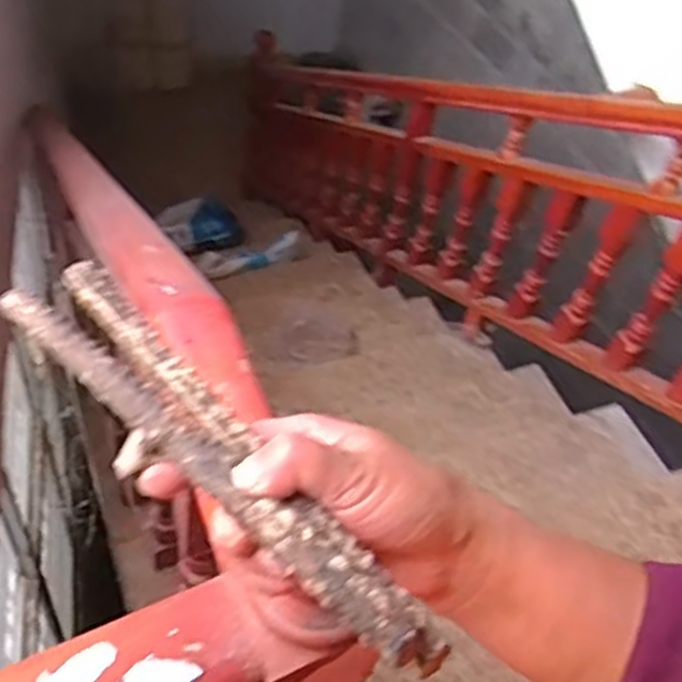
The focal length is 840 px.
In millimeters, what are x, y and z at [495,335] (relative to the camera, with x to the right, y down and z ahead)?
(428, -17, 2375)

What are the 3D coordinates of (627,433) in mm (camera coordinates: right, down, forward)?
(638, 207, 1934)

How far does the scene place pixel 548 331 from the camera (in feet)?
6.817

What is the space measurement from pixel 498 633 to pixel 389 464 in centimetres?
9.2

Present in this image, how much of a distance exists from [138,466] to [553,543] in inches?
7.21

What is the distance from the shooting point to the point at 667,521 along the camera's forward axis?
1615mm

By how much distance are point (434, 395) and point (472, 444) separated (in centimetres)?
31.3

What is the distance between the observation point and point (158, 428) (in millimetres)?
360

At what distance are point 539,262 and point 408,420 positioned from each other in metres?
0.521

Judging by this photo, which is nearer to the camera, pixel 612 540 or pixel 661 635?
pixel 661 635

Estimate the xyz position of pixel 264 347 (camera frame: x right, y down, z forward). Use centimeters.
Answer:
(-22.9, 2.0, 246.9)

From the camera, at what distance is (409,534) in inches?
13.38

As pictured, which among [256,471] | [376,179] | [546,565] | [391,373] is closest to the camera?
[256,471]

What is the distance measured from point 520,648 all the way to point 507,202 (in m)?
1.834

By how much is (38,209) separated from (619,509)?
6.635 feet

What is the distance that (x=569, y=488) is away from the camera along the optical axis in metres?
1.791

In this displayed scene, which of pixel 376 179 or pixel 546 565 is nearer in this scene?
pixel 546 565

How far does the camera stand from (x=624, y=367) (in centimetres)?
184.2

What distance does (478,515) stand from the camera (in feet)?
1.185

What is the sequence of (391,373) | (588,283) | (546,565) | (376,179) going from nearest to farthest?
(546,565) < (588,283) < (391,373) < (376,179)

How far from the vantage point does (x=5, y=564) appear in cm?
237.3

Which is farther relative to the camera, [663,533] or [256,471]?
[663,533]

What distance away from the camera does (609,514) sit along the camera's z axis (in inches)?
62.86
